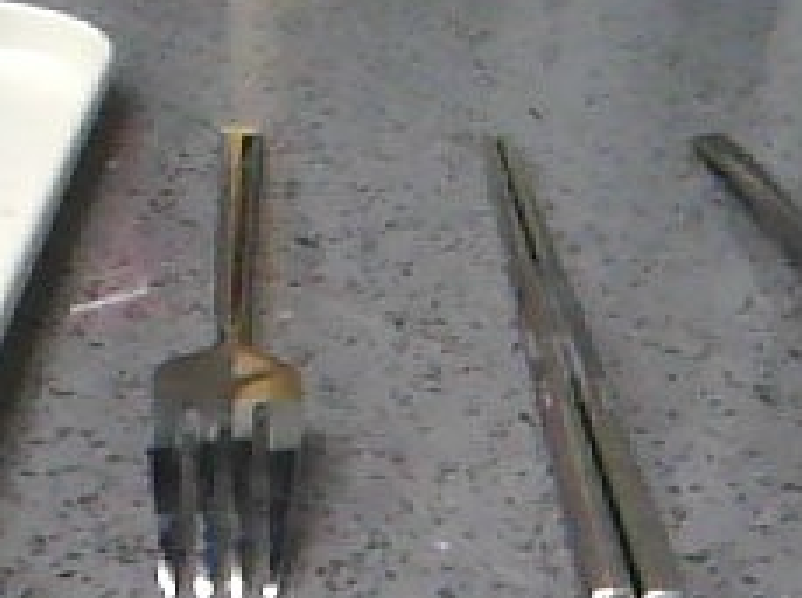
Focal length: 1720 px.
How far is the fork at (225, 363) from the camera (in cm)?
27.3
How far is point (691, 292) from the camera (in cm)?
33.9
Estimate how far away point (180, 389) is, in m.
0.269
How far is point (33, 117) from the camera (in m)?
0.393
